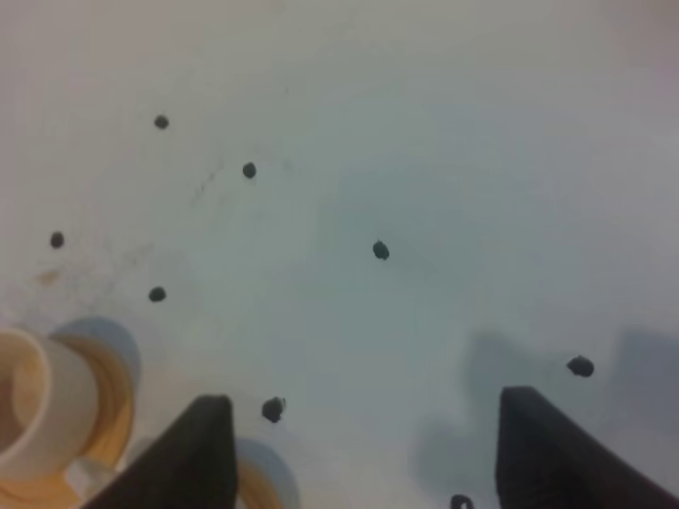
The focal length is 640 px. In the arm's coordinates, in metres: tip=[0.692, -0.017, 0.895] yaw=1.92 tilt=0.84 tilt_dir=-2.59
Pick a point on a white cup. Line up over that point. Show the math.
White cup: pixel (48, 384)
Going straight down, the gripper lands at: (416, 482)
Error right in the picture ≈ -0.128 m
Error up in the picture ≈ 0.034 m
Picture right, in the arm's axes = (cos(yaw), sin(yaw)) = (cos(1.92), sin(1.92)) = (-0.342, 0.940)
Picture up, in the arm's axes = (-sin(yaw), cos(yaw)) = (-0.940, -0.342)
Move = error right · picture right + error up · picture up = -0.128 · (-0.342, 0.940) + 0.034 · (-0.940, -0.342) = (0.012, -0.132) m
New position = tip + move = (0.692, -0.017) + (0.012, -0.132) = (0.704, -0.149) m
Length of the move = √(0.012² + (-0.132)²) = 0.133 m
Lined up to begin with (within 0.02 m)? 0.133 ≥ 0.02, so no
